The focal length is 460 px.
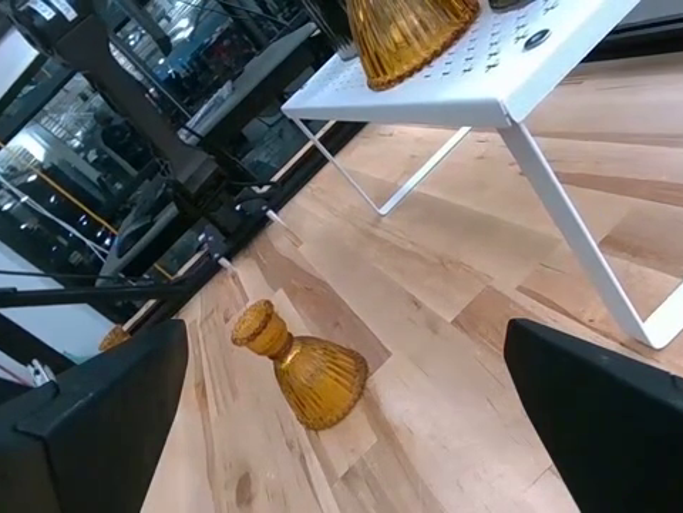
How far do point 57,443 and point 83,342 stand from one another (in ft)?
11.60

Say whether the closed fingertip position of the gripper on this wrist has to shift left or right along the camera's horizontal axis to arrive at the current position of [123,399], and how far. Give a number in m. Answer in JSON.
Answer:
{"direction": "left", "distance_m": 0.039}

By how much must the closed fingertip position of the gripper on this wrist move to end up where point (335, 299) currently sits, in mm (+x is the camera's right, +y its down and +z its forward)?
(-10, 23, 342)

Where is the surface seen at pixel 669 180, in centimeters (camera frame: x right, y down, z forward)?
(19.8, -4.6, 29.3)

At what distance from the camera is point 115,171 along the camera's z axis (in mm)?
3248

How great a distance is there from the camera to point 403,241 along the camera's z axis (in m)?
0.44

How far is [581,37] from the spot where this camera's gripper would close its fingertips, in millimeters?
132

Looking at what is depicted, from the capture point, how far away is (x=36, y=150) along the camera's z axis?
303.7cm

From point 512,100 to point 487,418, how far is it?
0.573ft

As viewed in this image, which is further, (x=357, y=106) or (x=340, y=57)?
(x=340, y=57)

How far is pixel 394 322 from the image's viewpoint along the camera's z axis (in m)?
0.37

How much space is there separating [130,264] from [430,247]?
2.909 ft

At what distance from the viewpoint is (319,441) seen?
332mm

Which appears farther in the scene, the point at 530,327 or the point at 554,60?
the point at 554,60

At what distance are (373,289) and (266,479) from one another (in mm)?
179

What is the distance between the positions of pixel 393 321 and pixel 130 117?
456mm

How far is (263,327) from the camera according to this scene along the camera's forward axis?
0.31 metres

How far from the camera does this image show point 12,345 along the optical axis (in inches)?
26.76

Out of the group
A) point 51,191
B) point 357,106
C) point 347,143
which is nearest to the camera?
point 357,106

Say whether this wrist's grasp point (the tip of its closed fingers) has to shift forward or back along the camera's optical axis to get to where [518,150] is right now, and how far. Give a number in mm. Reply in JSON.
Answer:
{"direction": "forward", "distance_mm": 65}

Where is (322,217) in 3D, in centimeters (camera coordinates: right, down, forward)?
(-2.7, -5.2, 61.9)

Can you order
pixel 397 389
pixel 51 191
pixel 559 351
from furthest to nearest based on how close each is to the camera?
pixel 51 191 → pixel 397 389 → pixel 559 351

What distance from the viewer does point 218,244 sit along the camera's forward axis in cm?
76.3

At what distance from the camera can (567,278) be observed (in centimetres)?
29.2

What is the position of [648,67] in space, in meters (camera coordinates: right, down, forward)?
(0.244, -0.151, 0.384)

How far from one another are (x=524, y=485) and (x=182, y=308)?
63.1 cm

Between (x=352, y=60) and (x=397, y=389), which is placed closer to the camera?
(x=397, y=389)
